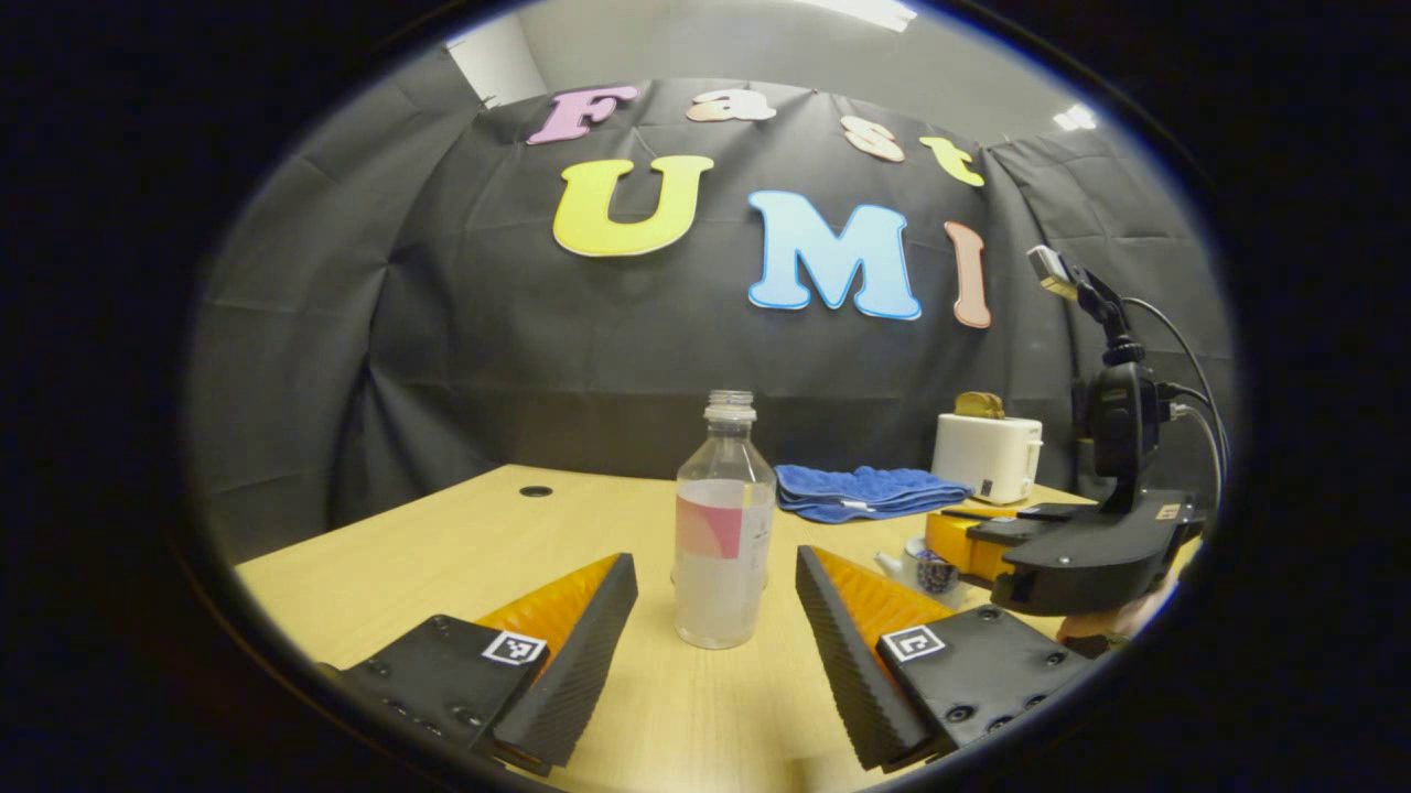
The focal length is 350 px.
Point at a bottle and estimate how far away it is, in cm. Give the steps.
Position in the image: (728, 475)
Opposite edges: (677, 517), (771, 521)
Span in the image = sqrt((771 - 677)^2 + (521 - 517)^2) = 94 px
True span ≈ 5.6 cm
Depth = focal length * true span / span in the image = 350 * 5.6 / 94 = 20.9 cm
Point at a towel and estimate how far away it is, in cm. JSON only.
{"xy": [874, 493], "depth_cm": 51.5}
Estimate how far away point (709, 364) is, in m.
0.614
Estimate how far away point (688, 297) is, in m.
0.612
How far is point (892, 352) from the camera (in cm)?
62.0
